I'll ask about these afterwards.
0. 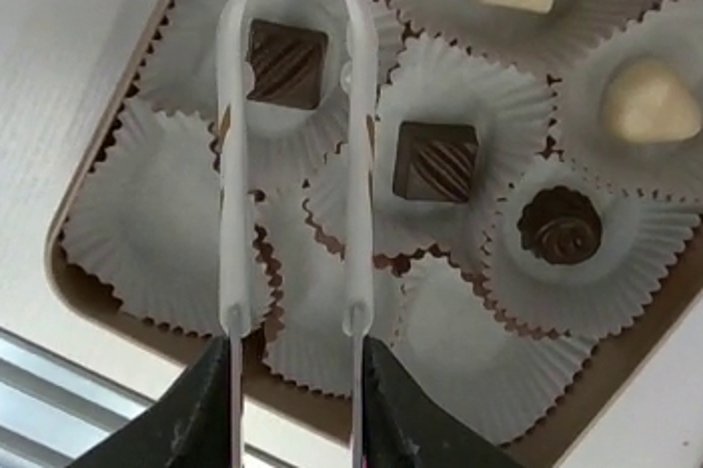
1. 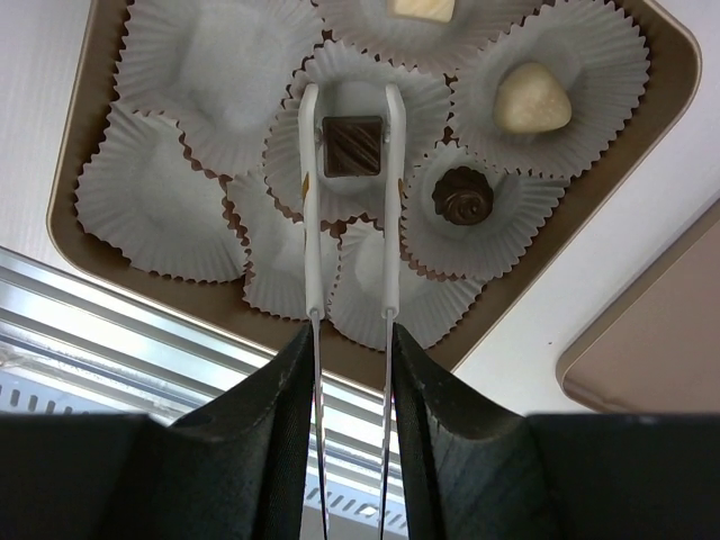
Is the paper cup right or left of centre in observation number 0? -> left
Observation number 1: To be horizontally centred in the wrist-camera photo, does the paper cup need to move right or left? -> left
